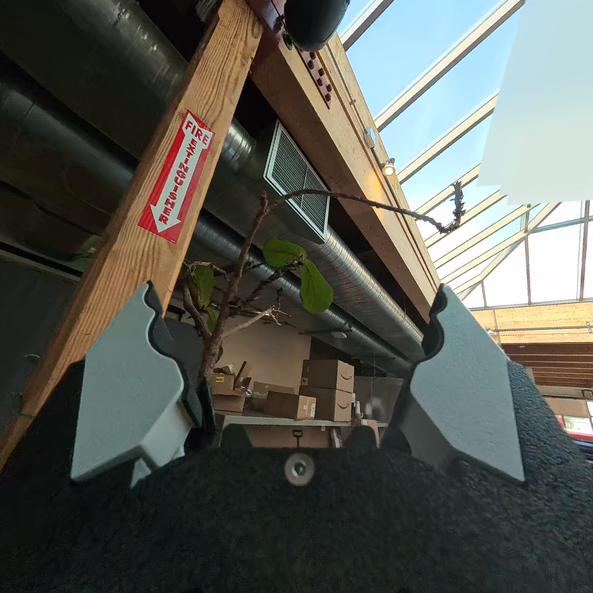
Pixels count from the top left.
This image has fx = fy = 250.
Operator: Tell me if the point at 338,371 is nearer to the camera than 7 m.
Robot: Yep
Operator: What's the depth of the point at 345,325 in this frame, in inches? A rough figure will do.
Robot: ~176 in
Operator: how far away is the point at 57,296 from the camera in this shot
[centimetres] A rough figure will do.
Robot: ~148 cm
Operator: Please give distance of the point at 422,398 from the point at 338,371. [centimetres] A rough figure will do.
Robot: ~386 cm
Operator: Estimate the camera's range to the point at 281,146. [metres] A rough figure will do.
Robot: ~1.53 m
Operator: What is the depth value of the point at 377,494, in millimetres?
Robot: ~46 mm
